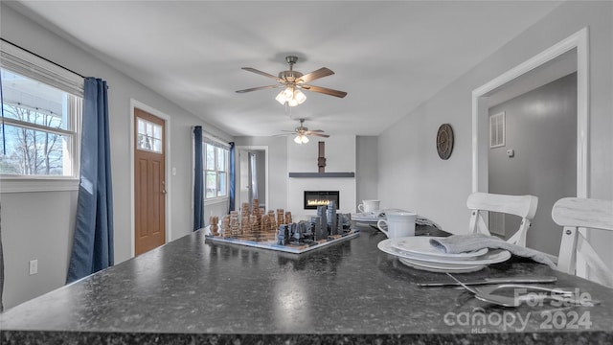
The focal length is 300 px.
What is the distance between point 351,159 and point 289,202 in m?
1.92

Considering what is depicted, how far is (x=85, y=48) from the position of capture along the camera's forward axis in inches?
104

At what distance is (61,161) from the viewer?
257 centimetres

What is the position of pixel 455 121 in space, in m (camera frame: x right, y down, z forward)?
(1.74, -0.60, 3.49)

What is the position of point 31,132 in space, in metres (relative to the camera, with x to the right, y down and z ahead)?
(-2.12, -0.31, 2.31)

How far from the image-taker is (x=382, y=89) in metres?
3.85

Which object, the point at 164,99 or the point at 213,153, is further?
the point at 213,153

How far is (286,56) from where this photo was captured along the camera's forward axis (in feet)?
8.94

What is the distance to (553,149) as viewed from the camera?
374 centimetres

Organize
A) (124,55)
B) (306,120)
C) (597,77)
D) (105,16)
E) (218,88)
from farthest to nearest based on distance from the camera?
(306,120) → (218,88) → (124,55) → (105,16) → (597,77)

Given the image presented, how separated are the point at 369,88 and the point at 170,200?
3.25 m

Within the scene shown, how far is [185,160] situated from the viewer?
16.5ft

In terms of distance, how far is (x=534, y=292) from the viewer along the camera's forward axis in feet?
1.89

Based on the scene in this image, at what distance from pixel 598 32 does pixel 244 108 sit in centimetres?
409

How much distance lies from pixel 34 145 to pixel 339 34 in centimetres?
253

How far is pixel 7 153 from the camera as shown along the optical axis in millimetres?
2096

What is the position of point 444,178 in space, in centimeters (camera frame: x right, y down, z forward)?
(174, 8, 376)

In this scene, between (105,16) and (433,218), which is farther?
(433,218)

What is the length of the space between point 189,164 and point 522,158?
5.18 m

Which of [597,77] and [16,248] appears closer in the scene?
[597,77]

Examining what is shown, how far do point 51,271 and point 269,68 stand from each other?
258cm

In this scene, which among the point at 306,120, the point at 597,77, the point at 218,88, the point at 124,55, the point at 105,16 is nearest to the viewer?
the point at 597,77

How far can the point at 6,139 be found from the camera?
210 cm
